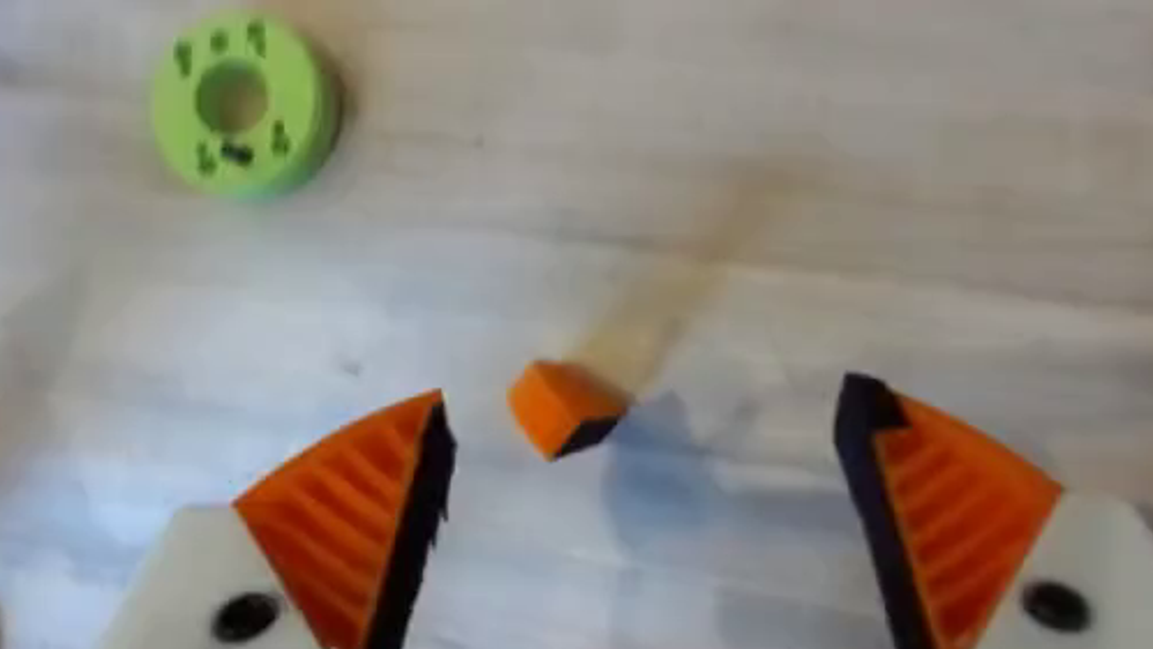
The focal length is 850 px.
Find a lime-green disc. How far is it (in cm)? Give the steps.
Location: (243, 95)
Edges: (153, 105), (338, 105)
Size in pixels = 338 - 153 = 185 px
True size: about 8.7 cm
Depth = focal length * true size / size in pixels = 850 * 8.7 / 185 = 40.0 cm
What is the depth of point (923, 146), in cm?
37.1
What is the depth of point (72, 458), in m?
0.426
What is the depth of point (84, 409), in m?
0.426
